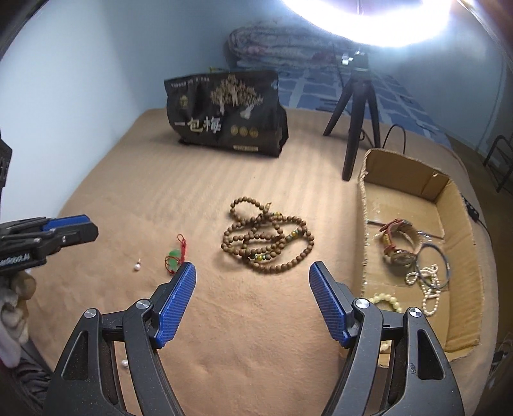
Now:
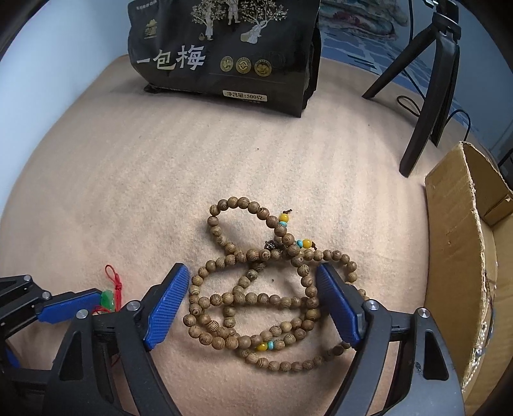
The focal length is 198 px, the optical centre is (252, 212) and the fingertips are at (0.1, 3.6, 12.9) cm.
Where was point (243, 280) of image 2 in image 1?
[250, 232]
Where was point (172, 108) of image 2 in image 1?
[203, 156]
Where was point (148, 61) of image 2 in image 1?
[184, 124]
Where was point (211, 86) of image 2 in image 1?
[226, 143]
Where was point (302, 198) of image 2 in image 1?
[277, 197]
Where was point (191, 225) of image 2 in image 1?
[224, 212]
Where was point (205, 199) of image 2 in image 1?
[230, 201]
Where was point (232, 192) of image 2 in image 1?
[242, 196]
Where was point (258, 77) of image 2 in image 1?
[252, 138]
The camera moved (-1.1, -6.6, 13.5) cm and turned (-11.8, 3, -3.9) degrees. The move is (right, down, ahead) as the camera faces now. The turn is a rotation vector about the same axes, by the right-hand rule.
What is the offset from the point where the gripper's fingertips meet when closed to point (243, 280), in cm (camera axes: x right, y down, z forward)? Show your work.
Match in image 1: (250, 232)
Lens distortion: small
Corrected for the turn = (250, 232) rotated by (11.8, -3, 3.9) degrees = (240, 191)
Shift in y = 191 - 280 = -89 px
Pixels from centre = 191 - 212 = -21 px
Depth = (focal length × move down - pixels from centre × move ahead) / shift = (198 × (-6.6) - (-21) × 13.5) / (-89) = (-1306.8 - (-283.5)) / (-89) = -1023.3 / (-89) = 11.5 cm
Right of the camera ≈ -0.5 cm
Down from the camera ≈ 4.2 cm
From the fingertips = (right, down, depth) - fingertips = (-0.5, 4.2, 11.5) - (0.1, 3.6, 12.9) = (-0.6, 0.6, -1.4) cm
Is that point where the fingertips would close? yes
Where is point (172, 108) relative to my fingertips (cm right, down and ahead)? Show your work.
Match in image 1: (203, 156)
Lens distortion: too large to triangulate
Estimated depth ≈ 18.5 cm
Right of the camera ≈ -8.9 cm
Down from the camera ≈ -11.7 cm
From the fingertips = (right, down, depth) - fingertips = (-8.9, -11.7, 18.5) - (0.1, 3.6, 12.9) = (-9.0, -15.3, 5.6) cm
Is that point where the fingertips would close? no
